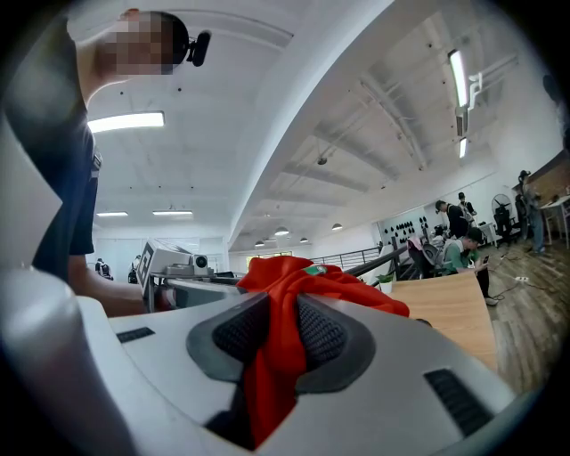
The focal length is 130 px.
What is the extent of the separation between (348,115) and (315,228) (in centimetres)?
561.1

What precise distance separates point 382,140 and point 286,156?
3.261 metres

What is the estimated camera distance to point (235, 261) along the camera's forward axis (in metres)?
6.308

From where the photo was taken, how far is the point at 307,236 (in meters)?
7.197

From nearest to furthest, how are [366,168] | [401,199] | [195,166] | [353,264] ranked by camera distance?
[195,166]
[366,168]
[401,199]
[353,264]

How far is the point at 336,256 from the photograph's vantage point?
21.675 feet

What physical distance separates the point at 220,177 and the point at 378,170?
5184 mm

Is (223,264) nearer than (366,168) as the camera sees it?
No

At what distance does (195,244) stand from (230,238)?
151.9cm

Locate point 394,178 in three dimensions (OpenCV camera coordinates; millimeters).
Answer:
(4624, -2019, 4493)

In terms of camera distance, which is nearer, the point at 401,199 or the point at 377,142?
the point at 377,142

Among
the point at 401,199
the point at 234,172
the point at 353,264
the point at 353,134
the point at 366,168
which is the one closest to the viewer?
the point at 353,134

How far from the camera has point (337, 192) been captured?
563.4 cm

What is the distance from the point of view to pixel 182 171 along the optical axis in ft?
10.139

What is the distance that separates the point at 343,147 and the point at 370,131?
75.7 cm

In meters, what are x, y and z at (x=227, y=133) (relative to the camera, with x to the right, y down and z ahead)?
(-1.170, -1.965, 2.367)

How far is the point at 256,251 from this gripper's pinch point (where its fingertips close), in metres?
6.708

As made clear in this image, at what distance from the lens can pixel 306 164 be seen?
377.2cm

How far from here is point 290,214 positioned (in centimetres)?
661.6

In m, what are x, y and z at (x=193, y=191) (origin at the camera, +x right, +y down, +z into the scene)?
(-3.088, -1.211, 4.064)

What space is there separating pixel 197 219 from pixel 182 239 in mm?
961

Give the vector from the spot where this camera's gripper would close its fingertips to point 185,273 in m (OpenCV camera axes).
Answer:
(-0.138, 0.016, 0.062)

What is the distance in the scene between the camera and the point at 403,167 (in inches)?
148.73

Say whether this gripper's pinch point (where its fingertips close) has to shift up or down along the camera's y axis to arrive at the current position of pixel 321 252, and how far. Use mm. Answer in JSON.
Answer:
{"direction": "down", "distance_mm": 1283}

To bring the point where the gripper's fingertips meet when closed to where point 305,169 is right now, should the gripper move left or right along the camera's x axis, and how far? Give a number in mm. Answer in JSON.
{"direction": "right", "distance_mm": 679}

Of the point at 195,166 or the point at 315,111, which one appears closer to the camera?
the point at 315,111

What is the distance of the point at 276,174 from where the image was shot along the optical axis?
155.1cm
